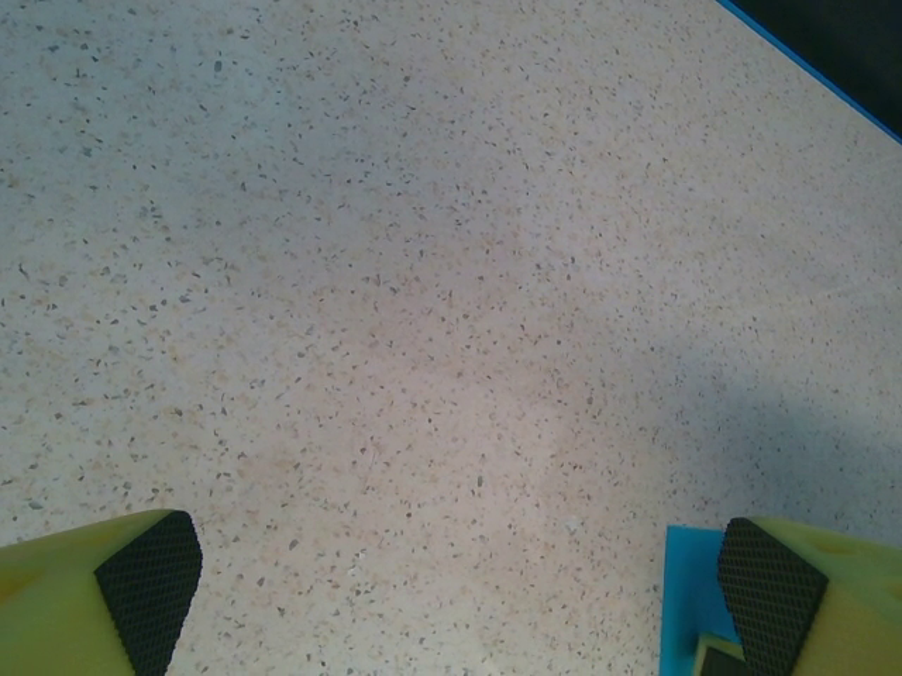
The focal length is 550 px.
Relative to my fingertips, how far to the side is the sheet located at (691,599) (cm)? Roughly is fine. Right by 14 cm.
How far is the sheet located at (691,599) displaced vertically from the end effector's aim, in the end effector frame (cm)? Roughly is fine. Down by 22 cm.
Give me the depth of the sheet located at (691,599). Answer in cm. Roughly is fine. Roughly 33 cm.
